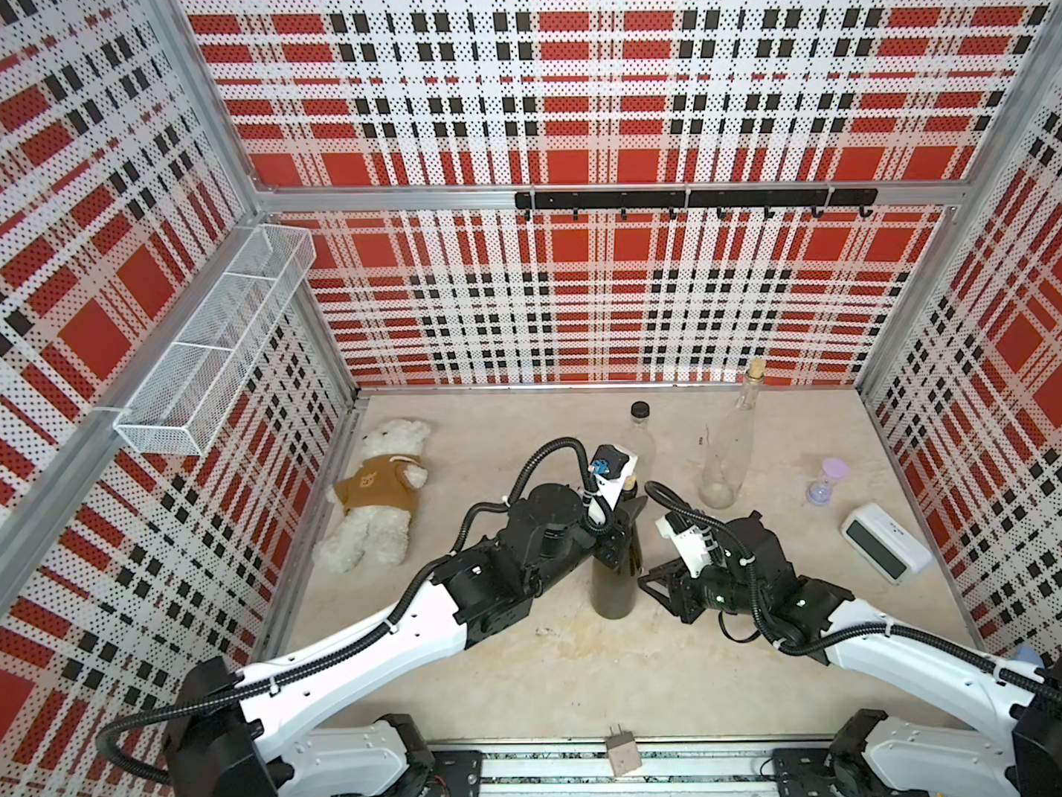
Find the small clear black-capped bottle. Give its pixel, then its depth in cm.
(639, 410), 84.3 cm
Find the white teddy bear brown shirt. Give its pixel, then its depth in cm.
(375, 498), 98.1 cm
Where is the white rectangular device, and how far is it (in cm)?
(867, 529), 93.1 cm
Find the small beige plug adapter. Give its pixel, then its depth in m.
(624, 754), 0.750 m
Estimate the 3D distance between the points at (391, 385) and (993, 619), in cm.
127.2
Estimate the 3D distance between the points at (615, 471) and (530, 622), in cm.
42.5
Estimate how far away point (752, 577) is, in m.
0.623
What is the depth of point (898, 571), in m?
0.903
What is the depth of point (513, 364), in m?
1.256
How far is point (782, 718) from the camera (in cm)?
80.4
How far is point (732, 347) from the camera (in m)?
1.222
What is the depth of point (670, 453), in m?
1.125
